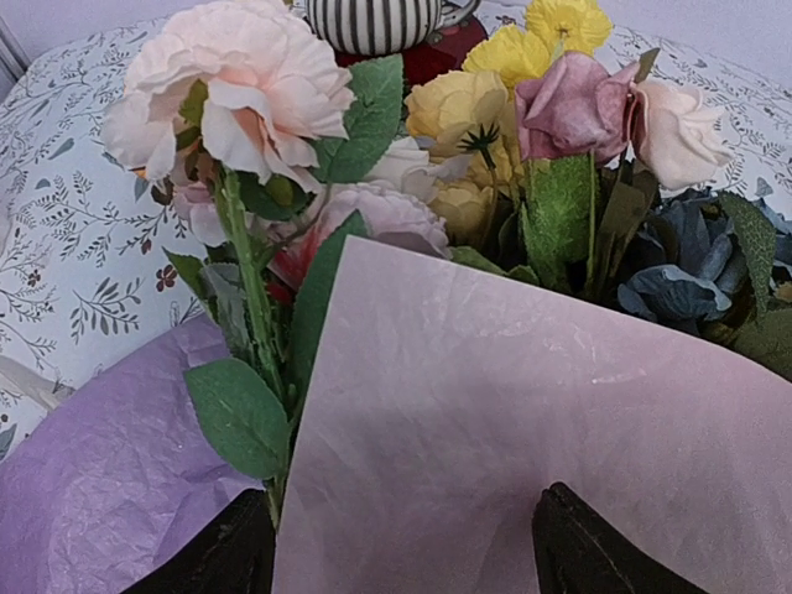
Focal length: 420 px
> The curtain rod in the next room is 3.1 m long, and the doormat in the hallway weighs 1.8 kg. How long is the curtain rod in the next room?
The curtain rod in the next room is 3.1 m long.
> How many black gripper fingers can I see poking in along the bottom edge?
Two
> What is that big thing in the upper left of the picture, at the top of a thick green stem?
A pale pink flower
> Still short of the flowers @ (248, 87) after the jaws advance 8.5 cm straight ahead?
No
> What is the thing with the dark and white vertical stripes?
It's a rounded piece of crockery with a handle, like a cup or a teapot.
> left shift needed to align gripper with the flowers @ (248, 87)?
Yes
